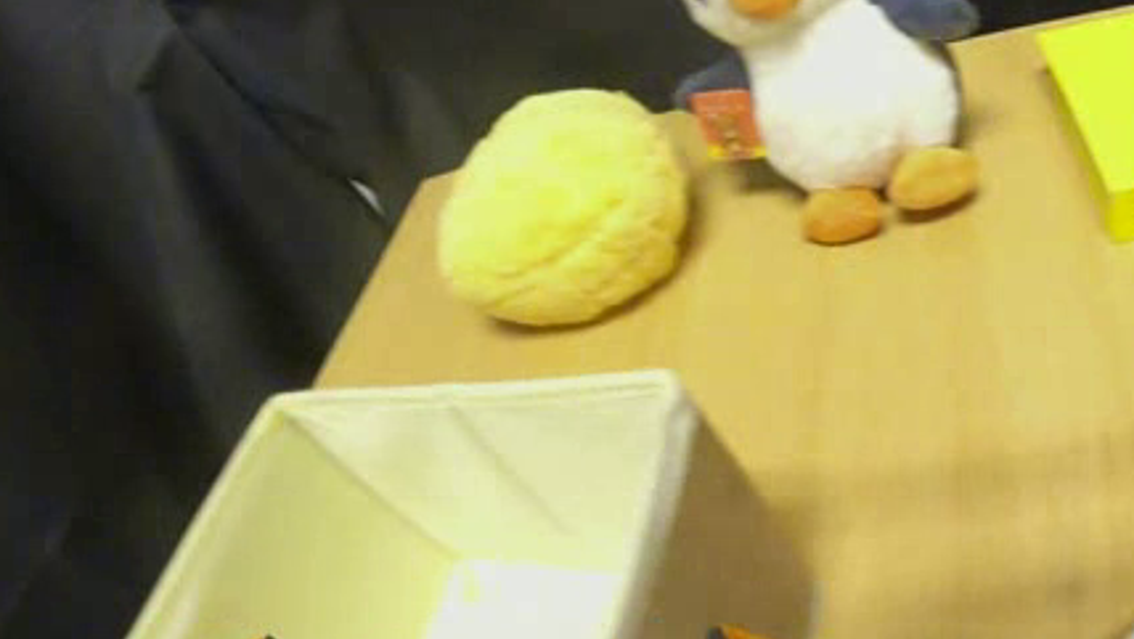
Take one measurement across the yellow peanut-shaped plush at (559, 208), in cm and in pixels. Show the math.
Physical size ~ 14.4 cm
Opposite edges: (443, 208), (687, 208)
Size in the image = 687 - 443 = 244 px
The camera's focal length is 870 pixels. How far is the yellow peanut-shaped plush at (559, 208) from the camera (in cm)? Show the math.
Distance = focal length * physical size / size in the image = 870 * 14.4 / 244 = 51.3 cm
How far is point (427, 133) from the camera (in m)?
1.01
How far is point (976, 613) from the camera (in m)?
0.28
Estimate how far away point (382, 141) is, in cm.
102.1
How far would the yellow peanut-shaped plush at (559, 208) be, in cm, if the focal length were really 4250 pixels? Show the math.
Distance = focal length * physical size / size in the image = 4250 * 14.4 / 244 = 250.8 cm
